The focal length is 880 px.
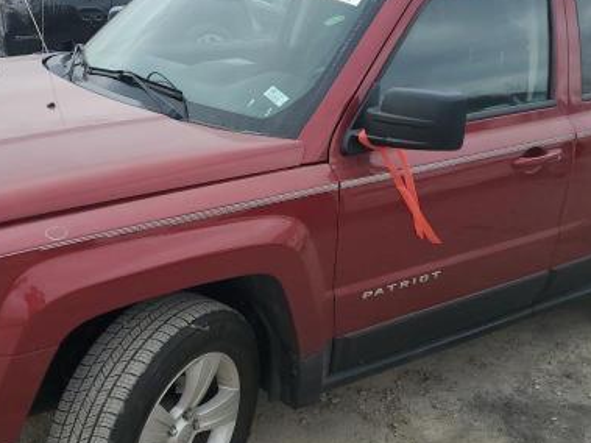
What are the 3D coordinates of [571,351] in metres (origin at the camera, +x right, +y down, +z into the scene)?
(1.36, 0.64, 4.38)

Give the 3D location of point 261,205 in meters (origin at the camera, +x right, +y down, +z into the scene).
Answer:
(-0.10, -0.05, 2.63)

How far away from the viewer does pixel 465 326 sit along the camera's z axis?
11.5ft

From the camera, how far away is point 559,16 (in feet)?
11.4

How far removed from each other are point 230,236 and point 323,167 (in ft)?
1.37

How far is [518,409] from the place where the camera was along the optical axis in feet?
12.5

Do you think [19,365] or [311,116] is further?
[311,116]

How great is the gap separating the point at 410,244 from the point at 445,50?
70cm

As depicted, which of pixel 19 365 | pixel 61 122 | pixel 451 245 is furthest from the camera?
pixel 451 245

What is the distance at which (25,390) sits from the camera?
2.29 m

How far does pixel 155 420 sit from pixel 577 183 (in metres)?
2.01

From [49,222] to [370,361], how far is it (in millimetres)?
1389

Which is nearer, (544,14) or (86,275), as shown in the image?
(86,275)

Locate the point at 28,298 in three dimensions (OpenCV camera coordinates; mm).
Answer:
(-667, 193, 2200)

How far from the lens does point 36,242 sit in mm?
2218

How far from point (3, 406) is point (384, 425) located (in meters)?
1.78

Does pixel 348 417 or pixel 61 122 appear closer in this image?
pixel 61 122

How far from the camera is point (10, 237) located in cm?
220

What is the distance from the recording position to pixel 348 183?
111 inches

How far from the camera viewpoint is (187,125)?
2.81 m

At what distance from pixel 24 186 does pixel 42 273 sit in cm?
25

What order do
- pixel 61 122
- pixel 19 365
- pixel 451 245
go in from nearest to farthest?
pixel 19 365
pixel 61 122
pixel 451 245

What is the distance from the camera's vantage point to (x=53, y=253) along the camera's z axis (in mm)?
2238
